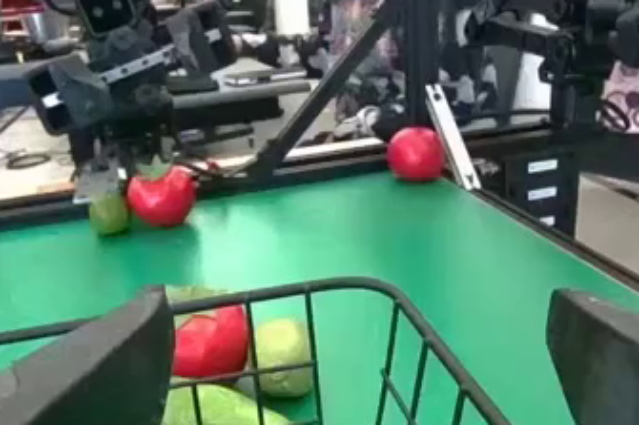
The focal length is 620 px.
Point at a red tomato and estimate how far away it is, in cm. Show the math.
Location: (414, 145)
Edges: (388, 154), (443, 154)
Apparent size = 443 - 388 = 55 px
Physical size ≈ 6.7 cm
Depth = focal length * physical size / apparent size = 620 * 6.7 / 55 = 75.5 cm
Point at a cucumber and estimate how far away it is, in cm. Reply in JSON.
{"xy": [229, 410], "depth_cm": 32.2}
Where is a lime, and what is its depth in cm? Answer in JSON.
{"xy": [105, 212], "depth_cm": 67.9}
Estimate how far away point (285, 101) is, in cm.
125.6
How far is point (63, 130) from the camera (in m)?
0.549
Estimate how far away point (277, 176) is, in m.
0.804
